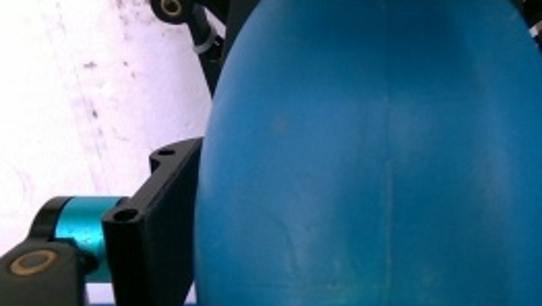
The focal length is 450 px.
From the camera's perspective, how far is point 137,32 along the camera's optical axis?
281mm

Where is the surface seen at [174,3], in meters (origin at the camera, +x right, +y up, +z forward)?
(-0.023, 0.036, 0.111)

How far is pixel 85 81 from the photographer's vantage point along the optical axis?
0.973ft

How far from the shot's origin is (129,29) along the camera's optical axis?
0.282 m

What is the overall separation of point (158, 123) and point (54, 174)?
87mm

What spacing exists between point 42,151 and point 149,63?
102mm

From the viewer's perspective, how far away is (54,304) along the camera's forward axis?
0.062 metres

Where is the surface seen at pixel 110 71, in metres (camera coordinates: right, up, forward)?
(-0.100, 0.051, 0.292)

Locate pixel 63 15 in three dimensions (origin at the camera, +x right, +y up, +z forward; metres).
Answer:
(-0.126, 0.084, 0.284)

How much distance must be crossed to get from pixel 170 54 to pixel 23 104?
107mm

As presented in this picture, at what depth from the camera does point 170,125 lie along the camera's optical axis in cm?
30.0

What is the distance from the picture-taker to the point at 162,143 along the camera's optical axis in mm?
305

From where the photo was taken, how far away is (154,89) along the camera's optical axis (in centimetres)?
29.3

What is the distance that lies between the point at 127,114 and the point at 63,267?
0.796ft

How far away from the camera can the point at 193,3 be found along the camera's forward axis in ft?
0.372

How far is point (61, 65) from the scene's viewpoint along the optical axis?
29.5 centimetres
